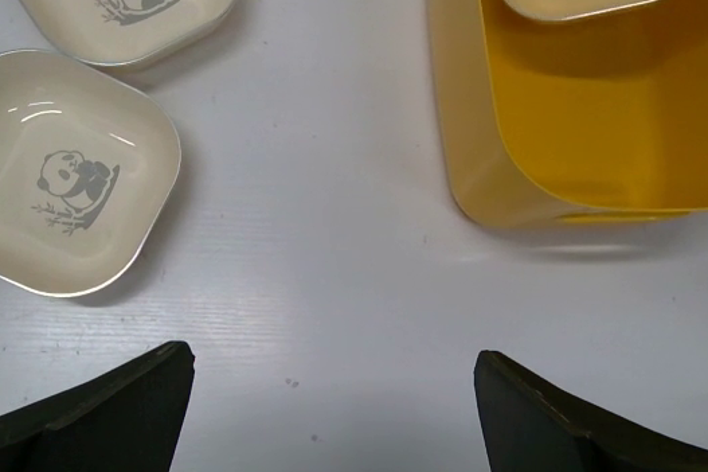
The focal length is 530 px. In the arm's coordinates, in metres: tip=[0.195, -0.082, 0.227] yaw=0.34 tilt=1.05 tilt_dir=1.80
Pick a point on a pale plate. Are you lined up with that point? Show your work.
Pale plate: pixel (51, 162)
Going straight down, the gripper lands at: (287, 370)
Offset right in the image ≈ -0.164 m
Offset up in the image ≈ 0.140 m
Image right, in the arm's axes = (cos(yaw), sin(yaw)) = (cos(0.34), sin(0.34)) = (0.943, 0.333)
Image up, in the arm's axes = (-sin(yaw), cos(yaw)) = (-0.333, 0.943)
Move = offset right × image right + offset up × image up = -0.164 × (0.943, 0.333) + 0.140 × (-0.333, 0.943) = (-0.201, 0.077) m
New position = tip + move = (0.195, -0.082) + (-0.201, 0.077) = (-0.006, -0.005) m
Length of the move = √((-0.201)² + 0.077²) = 0.215 m
Lined up (within 0.02 m)? 0.215 ≥ 0.02, so no
